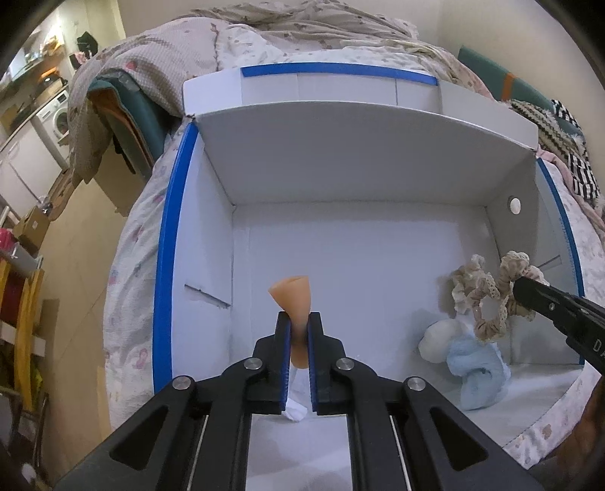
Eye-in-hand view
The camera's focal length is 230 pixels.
<question>Guess how far the spot at [482, 286] is from the lens. No need to be exact.</question>
<answer>16 centimeters.</answer>
<question>Could you estimate how far the spot at [185, 170] is from the camera? No need to be exact.</question>
<answer>12 centimeters.</answer>
<question>From this vantage point, how far off is the spot at [280, 369]? No need to be exact.</question>
<answer>8 centimeters.</answer>
<question>Which has the lower depth value, the spot at [366, 186] or the spot at [291, 428]?</question>
<answer>The spot at [291, 428].</answer>
<question>Depth estimate for the spot at [389, 271], please. No need to be exact.</question>
<answer>22 centimeters.</answer>
<question>What is the distance between the camera and the spot at [162, 284]? No need to be exact.</question>
<answer>10 centimeters.</answer>
